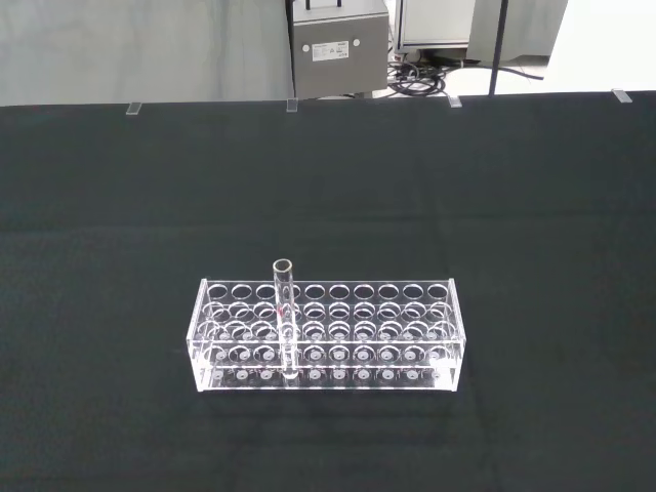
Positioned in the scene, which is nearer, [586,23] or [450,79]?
[586,23]

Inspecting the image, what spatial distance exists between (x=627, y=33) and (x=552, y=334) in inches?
43.13

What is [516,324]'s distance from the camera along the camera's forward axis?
0.673 m

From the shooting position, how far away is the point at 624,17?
57.41 inches

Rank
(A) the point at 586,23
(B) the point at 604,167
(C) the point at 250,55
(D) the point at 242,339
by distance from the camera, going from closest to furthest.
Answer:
(D) the point at 242,339, (B) the point at 604,167, (A) the point at 586,23, (C) the point at 250,55

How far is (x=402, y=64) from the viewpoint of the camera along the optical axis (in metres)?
2.664

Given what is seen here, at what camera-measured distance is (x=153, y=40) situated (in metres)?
1.535

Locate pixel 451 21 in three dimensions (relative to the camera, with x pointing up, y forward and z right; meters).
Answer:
(0.871, 2.426, 0.463)

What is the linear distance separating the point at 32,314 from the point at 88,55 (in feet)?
3.167

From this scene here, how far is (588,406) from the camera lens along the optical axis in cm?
59.5

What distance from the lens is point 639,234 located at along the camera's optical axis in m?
0.788

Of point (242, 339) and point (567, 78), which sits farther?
point (567, 78)

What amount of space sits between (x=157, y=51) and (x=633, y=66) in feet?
3.749

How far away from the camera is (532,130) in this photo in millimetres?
981

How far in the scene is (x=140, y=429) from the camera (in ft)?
1.892

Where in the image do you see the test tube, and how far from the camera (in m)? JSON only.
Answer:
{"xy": [284, 320], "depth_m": 0.559}

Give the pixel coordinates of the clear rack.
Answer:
[325, 336]

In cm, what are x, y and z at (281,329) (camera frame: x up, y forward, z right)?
(-7.5, 56.5, -4.5)

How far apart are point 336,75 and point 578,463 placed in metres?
1.643
